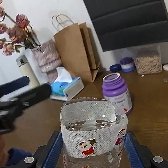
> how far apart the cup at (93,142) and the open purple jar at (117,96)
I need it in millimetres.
213 millimetres
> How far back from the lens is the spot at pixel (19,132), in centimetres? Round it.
46 centimetres
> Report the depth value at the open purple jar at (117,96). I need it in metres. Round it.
0.30 metres
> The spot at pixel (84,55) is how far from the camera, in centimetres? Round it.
56 centimetres
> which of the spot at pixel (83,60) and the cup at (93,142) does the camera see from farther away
the spot at pixel (83,60)
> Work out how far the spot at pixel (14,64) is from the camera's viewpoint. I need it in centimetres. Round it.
104 centimetres
